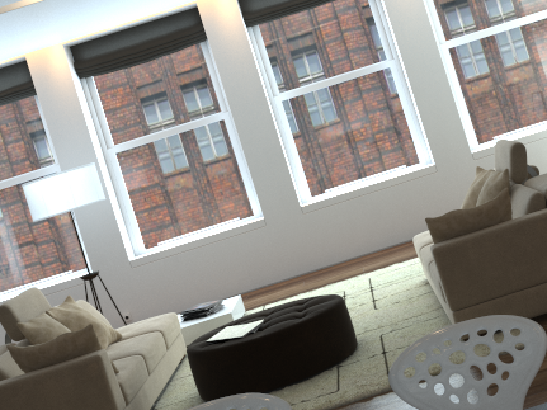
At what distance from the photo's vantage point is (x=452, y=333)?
3045 mm

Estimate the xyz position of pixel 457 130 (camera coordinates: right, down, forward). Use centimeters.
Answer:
(189, -77, 1147)

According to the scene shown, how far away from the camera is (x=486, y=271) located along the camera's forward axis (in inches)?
250

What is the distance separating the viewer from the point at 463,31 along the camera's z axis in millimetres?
11749

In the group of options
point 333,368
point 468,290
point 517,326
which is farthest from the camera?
point 333,368

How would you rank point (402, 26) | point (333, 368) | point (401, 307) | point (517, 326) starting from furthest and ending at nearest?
point (402, 26)
point (401, 307)
point (333, 368)
point (517, 326)

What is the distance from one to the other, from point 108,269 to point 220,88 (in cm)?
220

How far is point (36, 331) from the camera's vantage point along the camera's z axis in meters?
7.37

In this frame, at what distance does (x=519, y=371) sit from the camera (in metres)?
2.98

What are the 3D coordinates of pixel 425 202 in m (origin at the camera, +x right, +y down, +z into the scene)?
(1.57, -0.03, 11.55)

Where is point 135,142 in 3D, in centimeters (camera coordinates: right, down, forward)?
(-146, -66, 1200)

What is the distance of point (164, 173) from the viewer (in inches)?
473

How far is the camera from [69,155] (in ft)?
38.4

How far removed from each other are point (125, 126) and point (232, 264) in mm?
1879

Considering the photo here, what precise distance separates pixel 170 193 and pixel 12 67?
2128mm

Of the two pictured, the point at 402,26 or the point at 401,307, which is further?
the point at 402,26

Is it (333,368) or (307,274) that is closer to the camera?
(333,368)

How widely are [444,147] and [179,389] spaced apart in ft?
15.6

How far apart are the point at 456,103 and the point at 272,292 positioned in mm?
2795

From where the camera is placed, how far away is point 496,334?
6367 millimetres

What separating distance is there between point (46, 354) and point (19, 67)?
5.98m

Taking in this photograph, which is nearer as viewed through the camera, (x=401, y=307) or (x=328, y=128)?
(x=401, y=307)

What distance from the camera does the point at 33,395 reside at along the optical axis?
655cm
